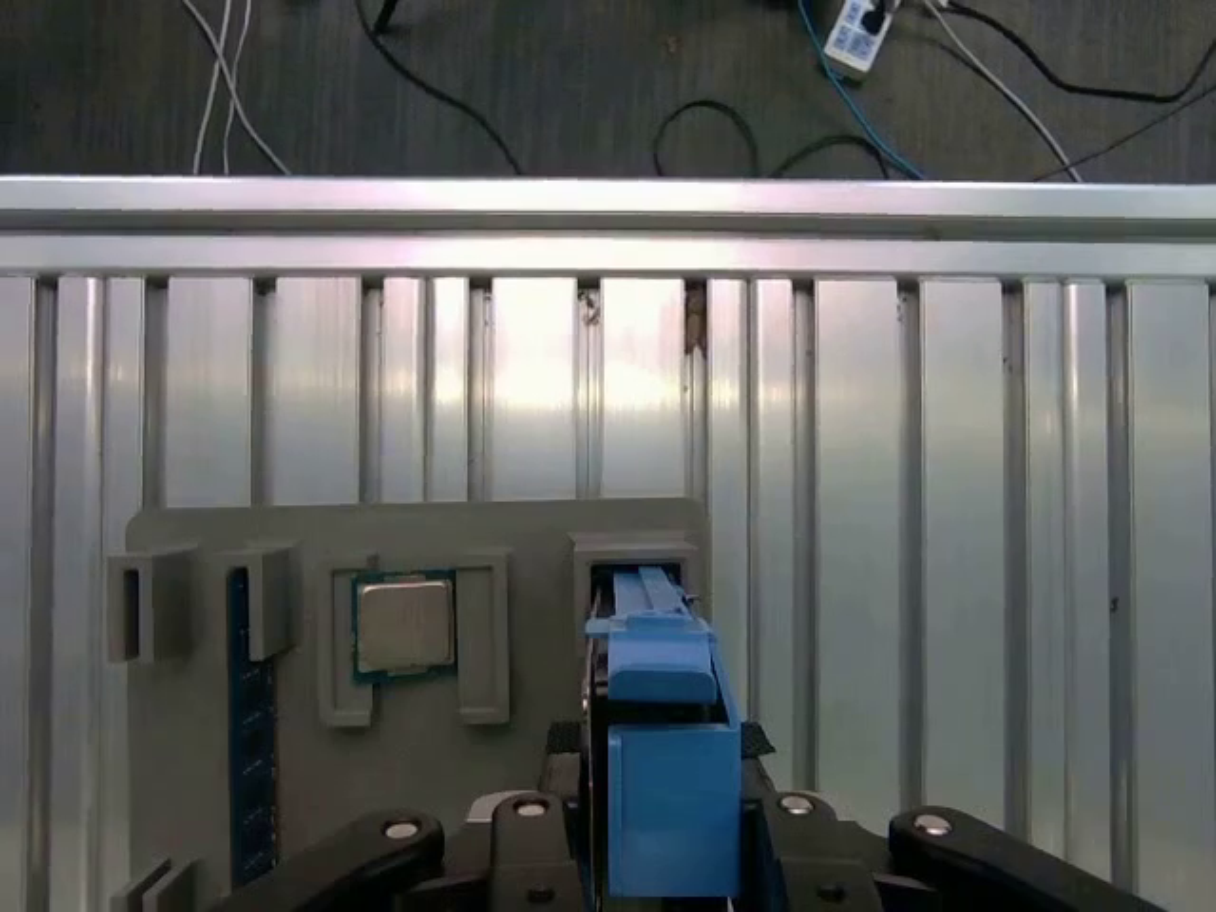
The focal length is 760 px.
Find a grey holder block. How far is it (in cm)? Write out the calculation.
Position in the image: (145, 584)
Endpoints: (150, 551), (150, 662)
Size in the image = 662 - 551 = 111 px
Real size ≈ 3.6 cm
Depth = focal length * real size / size in the image = 760 * 3.6 / 111 = 24.6 cm
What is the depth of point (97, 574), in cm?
27.4
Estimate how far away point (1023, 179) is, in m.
1.153
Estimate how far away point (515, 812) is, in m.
0.109
